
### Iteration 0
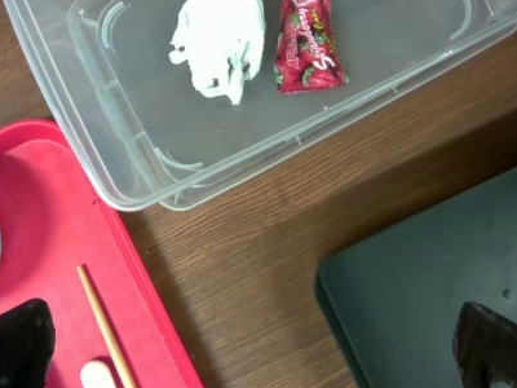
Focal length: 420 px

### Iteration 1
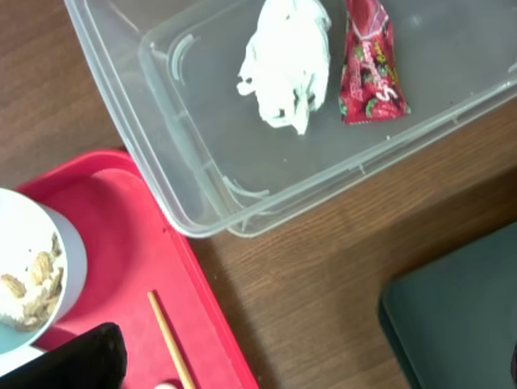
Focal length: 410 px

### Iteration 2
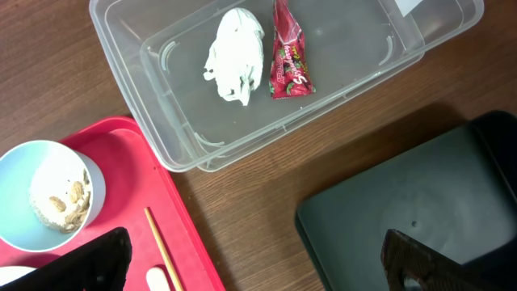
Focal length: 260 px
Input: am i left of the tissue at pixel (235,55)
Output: Nope.
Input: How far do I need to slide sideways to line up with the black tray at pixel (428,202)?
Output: 20.8cm right.
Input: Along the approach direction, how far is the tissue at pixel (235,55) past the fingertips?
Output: ~24.3cm.
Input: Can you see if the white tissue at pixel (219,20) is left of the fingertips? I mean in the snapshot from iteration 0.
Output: Yep.
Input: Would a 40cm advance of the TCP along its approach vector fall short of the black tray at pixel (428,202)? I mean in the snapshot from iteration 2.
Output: Nope.
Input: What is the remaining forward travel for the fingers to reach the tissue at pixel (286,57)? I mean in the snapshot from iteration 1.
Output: ~24.5cm.
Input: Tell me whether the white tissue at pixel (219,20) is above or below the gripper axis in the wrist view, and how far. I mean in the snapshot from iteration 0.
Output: 4.2cm up.
